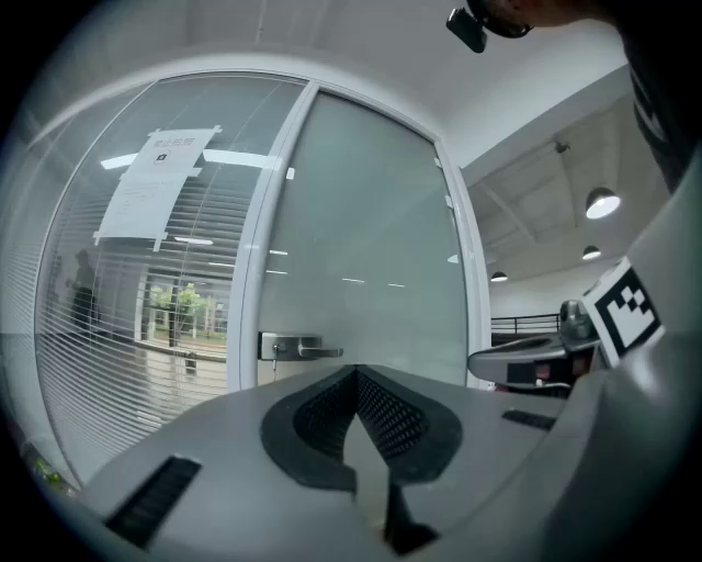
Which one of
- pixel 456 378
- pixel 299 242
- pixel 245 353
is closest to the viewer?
pixel 245 353

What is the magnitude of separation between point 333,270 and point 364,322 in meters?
0.197

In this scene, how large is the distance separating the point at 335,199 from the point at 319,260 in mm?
253

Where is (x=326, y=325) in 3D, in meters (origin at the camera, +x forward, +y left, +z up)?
(0.485, 0.078, -0.133)

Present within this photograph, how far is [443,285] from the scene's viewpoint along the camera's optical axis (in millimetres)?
719

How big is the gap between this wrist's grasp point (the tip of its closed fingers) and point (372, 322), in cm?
44.9

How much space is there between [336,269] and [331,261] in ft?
0.094

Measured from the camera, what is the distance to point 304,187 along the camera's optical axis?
53.4cm

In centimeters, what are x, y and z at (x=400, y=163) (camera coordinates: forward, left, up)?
(79.1, -27.2, 66.3)

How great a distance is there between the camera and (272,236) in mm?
462

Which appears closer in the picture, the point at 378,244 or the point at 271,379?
the point at 271,379

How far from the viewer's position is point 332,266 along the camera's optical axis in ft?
1.728

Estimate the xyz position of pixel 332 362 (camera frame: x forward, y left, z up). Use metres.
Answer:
(0.472, 0.059, -0.249)

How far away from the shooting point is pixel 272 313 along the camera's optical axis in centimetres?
42.9

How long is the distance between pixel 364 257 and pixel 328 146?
540 millimetres

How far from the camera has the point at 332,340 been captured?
19.05 inches

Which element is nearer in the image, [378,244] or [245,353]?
[245,353]

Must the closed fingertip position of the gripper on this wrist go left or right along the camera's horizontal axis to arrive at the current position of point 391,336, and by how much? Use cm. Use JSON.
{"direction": "right", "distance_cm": 13.0}

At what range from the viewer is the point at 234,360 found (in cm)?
32.4

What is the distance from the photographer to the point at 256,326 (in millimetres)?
386

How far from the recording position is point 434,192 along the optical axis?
0.856 m

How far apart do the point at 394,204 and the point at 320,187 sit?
13.16 inches

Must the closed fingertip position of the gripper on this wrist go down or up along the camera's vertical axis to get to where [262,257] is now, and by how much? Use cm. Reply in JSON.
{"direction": "up", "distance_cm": 11.9}

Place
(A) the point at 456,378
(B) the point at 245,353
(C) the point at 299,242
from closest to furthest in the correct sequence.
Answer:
(B) the point at 245,353, (C) the point at 299,242, (A) the point at 456,378

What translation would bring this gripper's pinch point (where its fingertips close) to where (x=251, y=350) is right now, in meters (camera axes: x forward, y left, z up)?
(0.249, 0.259, -0.120)

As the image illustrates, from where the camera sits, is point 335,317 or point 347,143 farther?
point 347,143

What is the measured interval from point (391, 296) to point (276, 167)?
23.80 inches
